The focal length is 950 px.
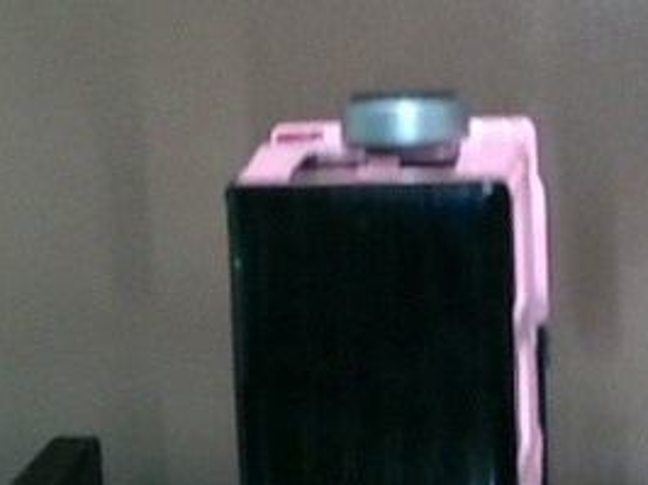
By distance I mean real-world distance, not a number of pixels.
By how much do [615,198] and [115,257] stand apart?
0.098m

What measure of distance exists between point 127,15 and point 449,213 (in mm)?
92

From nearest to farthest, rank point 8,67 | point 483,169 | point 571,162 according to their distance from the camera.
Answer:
point 483,169 → point 571,162 → point 8,67

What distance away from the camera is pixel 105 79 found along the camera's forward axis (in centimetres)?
18.9

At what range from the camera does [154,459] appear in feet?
0.657

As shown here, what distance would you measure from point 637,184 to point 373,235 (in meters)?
0.068

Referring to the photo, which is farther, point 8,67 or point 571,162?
point 8,67

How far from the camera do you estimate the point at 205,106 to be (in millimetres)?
186

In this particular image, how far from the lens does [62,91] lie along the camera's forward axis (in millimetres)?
192

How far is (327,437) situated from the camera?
5.29 inches

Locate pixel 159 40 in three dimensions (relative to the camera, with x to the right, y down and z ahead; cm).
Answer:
(-3.2, -4.0, 18.6)

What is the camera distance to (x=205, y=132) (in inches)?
7.35

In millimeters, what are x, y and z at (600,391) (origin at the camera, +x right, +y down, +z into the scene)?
(53, 28, 179)

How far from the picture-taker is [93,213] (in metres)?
0.194

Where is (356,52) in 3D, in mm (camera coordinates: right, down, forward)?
(6, -36, 178)

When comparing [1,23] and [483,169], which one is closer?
[483,169]

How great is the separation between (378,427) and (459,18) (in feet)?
0.262

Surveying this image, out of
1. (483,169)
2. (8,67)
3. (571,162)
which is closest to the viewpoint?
(483,169)

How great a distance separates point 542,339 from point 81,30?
0.107 meters

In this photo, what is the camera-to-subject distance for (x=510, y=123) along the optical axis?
167mm

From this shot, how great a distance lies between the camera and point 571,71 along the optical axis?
0.170m

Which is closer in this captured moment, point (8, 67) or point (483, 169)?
point (483, 169)

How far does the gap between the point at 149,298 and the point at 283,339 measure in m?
0.068
